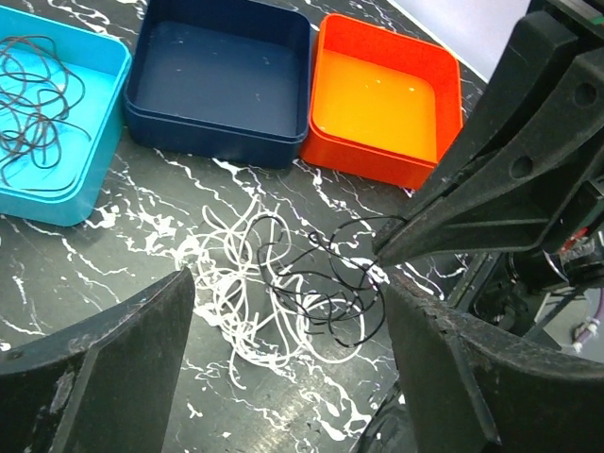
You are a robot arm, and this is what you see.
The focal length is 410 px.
the surface at (260, 168) to the surface at (499, 239) straight line (mm) = 299
the surface at (353, 301) distance from viewpoint (mm) = 427
shallower of the surface at (253, 262) and the surface at (427, 242) = surface at (427, 242)
est. distance the surface at (329, 289) to the surface at (569, 244) (mm) = 256
closer to viewer the surface at (569, 244) vs the surface at (329, 289) = surface at (569, 244)
